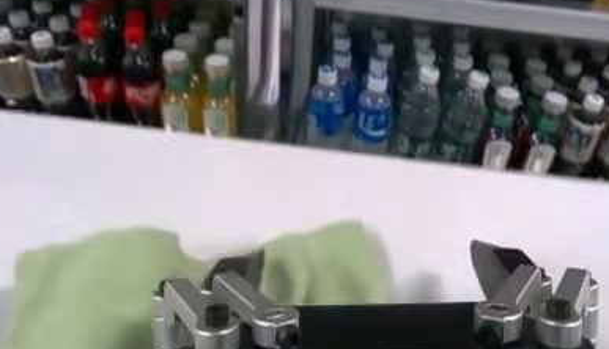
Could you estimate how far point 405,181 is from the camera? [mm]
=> Somewhere near 273 mm.
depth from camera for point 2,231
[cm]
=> 23.4 cm.
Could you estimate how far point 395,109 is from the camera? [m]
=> Looks like 0.896 m.
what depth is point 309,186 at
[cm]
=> About 26.5 cm.
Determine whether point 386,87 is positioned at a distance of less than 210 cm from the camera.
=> Yes.
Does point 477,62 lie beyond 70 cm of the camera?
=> Yes.
